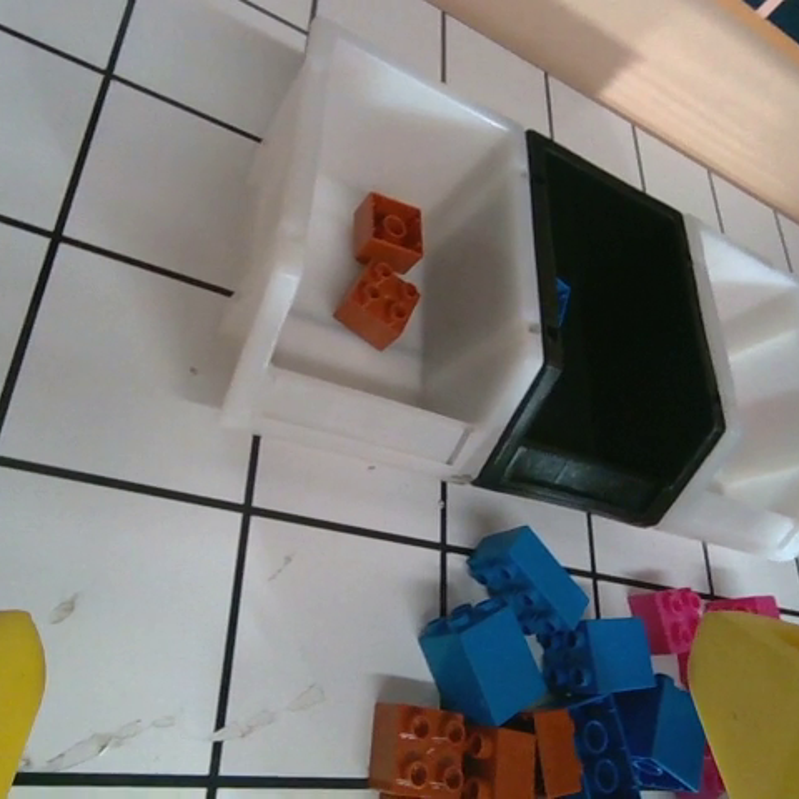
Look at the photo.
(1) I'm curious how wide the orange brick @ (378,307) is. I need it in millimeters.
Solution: 32 mm
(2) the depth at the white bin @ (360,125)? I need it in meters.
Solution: 0.330 m
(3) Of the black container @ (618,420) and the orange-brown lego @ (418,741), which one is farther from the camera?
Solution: the black container
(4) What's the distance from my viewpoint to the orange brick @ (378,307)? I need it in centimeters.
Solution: 32.3 cm
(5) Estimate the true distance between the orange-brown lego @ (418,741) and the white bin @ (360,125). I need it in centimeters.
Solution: 28.3 cm
